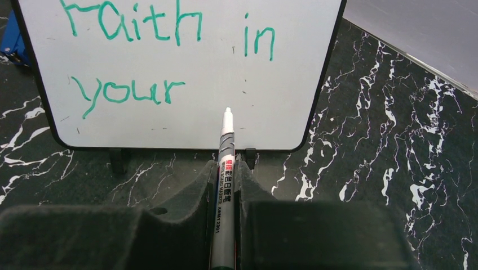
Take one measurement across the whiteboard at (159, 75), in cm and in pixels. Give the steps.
Physical size ≈ 28.1 cm
Opposite edges: (37, 75), (323, 75)
Apparent size = 323 − 37 = 286 px
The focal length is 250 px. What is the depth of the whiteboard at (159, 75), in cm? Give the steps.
Distance from the camera = focal length × physical size / apparent size = 250 × 28.1 / 286 = 24.6 cm
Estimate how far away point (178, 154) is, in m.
0.325
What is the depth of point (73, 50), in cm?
22.3
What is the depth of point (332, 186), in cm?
35.2
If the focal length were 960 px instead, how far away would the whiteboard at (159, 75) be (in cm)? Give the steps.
Distance from the camera = focal length × physical size / apparent size = 960 × 28.1 / 286 = 94.3 cm
